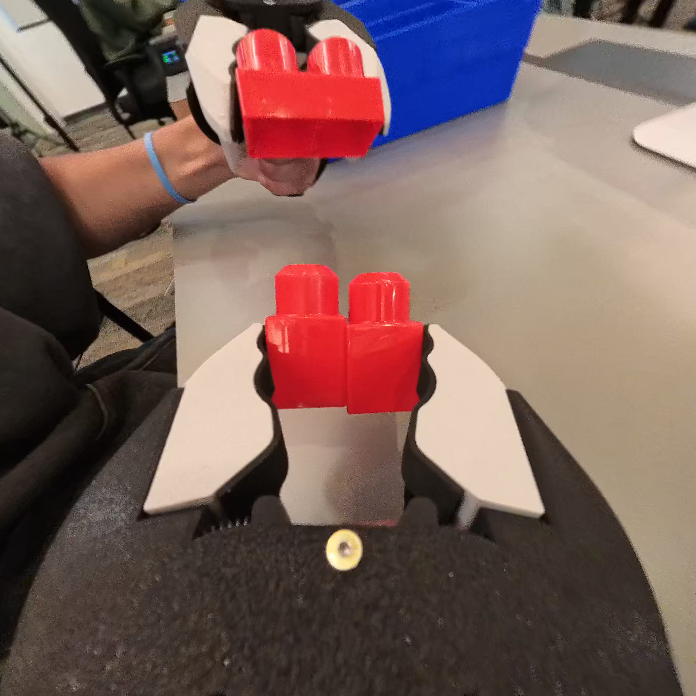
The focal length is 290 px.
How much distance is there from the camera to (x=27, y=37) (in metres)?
2.98

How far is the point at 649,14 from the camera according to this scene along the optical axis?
2.08 metres

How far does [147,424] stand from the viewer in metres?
0.08

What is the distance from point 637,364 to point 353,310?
0.18 metres

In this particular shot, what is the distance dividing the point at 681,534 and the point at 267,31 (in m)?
0.29

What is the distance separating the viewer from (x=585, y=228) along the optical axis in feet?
0.81

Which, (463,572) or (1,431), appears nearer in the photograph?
(463,572)

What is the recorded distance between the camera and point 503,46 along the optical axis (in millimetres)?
341

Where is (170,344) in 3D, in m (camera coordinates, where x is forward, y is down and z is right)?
(0.377, -0.004, -0.229)

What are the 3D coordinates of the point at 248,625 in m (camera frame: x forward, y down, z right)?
(0.041, 0.039, -0.014)

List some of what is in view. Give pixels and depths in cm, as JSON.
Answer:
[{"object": "grey table", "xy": [527, 244], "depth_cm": 24.8}]

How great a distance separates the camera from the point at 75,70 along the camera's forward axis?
3.25 metres

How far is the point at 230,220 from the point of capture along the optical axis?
35.1 cm

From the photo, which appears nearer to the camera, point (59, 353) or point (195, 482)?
point (195, 482)

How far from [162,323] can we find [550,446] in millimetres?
1554

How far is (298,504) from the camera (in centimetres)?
16.9

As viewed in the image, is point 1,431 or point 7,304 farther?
point 7,304

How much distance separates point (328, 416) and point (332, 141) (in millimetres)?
156
